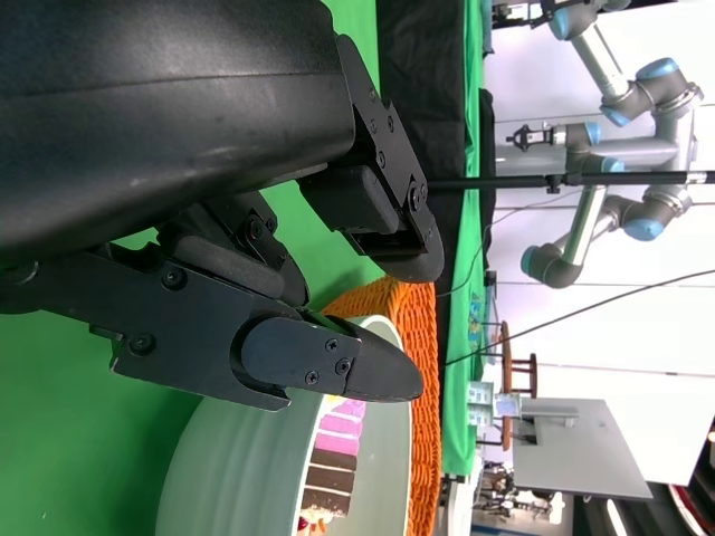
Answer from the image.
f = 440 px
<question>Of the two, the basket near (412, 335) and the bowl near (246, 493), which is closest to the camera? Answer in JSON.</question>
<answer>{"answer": "bowl"}</answer>
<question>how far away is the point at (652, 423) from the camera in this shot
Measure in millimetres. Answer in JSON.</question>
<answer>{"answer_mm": 2119}</answer>
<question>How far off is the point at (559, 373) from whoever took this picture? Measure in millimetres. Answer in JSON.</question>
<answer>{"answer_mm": 2151}</answer>
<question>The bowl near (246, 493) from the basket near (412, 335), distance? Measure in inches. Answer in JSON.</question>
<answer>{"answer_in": 14}</answer>
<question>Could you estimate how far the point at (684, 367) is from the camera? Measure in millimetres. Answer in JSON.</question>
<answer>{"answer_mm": 1976}</answer>
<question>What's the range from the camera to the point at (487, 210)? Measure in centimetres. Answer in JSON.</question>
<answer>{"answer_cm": 126}</answer>
